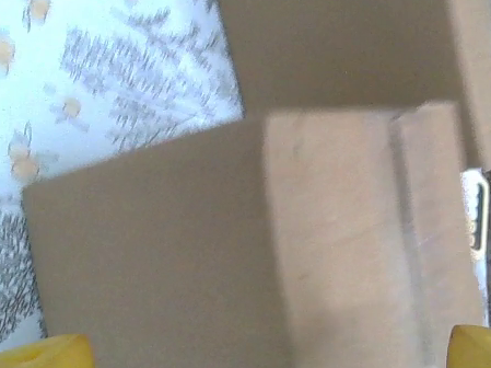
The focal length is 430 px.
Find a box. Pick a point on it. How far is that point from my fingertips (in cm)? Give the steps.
Where the fingertips would meet: at (266, 350), depth ≈ 9.4 cm
Box: at (266, 278), depth ≈ 10.4 cm
Ahead = object depth − fingertip depth = 10.4 − 9.4 = 1.0 cm
Right of the fingertips ≈ 0.0 cm
Down from the fingertips ≈ -1.4 cm
Total distance = √(ahead² + right² + down²) = √(1.0² + 0.0² + (-1.4)²) = 1.7 cm
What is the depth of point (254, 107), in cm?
31.8
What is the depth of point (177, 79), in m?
0.287
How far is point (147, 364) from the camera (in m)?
0.147
